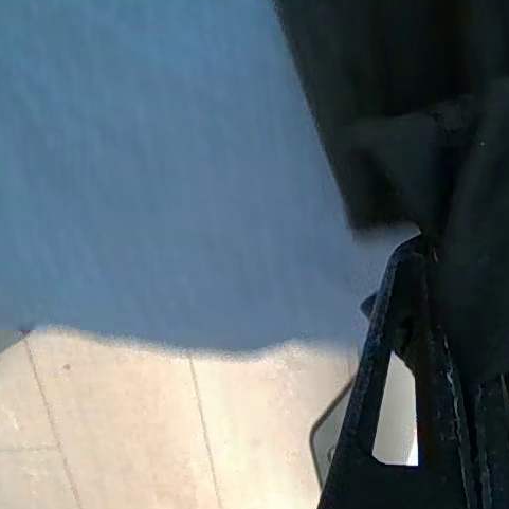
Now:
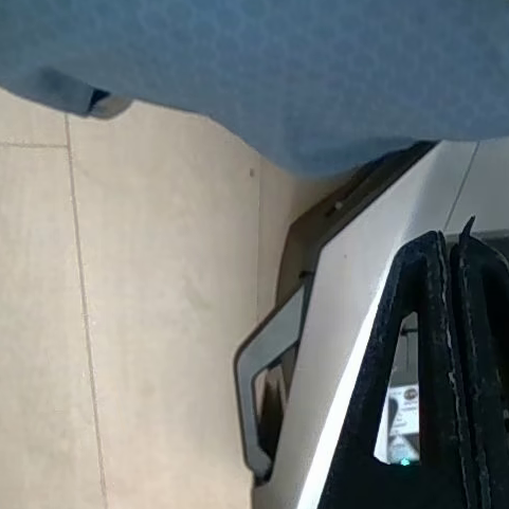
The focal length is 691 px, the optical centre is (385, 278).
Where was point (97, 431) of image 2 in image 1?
[215, 478]
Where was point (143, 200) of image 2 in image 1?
hidden
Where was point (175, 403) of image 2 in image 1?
[281, 453]
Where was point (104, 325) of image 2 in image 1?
[212, 386]
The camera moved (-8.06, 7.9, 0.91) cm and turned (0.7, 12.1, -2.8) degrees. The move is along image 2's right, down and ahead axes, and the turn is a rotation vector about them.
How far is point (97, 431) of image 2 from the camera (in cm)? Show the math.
In image 1: (215, 478)
Lens distortion: small
Without the rotation = (215, 478) rotated by (-0.7, -12.1, 2.8) degrees = (37, 491)
Disparity in x = 37 − 97 = -60 px
Pixels from centre = 37 − 385 = -348 px
Depth = (focal length × move right − pixels from centre × move ahead) ÷ disparity = (691 × (-8.06) − (-348) × 0.91) ÷ (-60) = (-5569.46 − (-316.68)) ÷ (-60) = -5252.78 ÷ (-60) = 87.5 cm
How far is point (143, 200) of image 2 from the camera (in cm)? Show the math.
In image 1: hidden, so can't triangulate
Depth ≈ 75.4 cm
